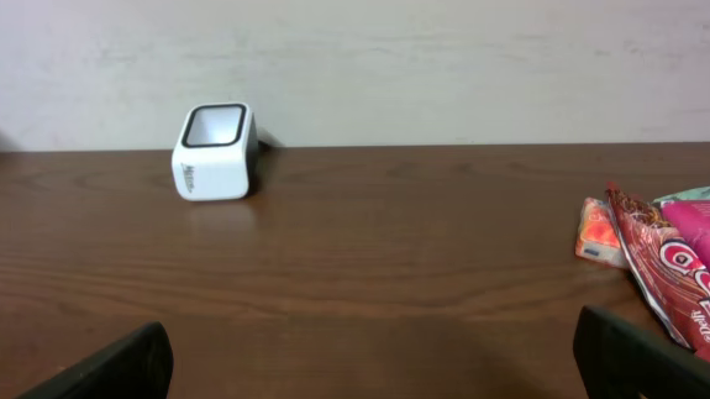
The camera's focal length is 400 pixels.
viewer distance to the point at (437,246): 40 cm
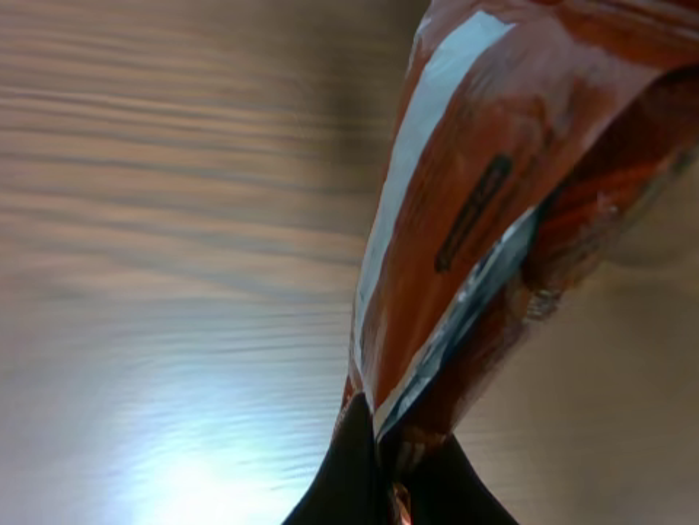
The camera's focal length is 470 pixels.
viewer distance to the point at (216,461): 25 cm
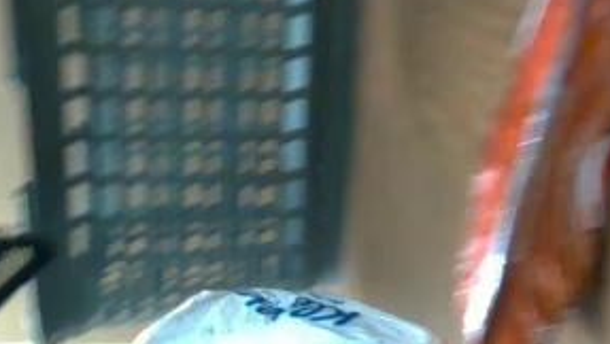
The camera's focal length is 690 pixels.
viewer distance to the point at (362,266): 59 cm
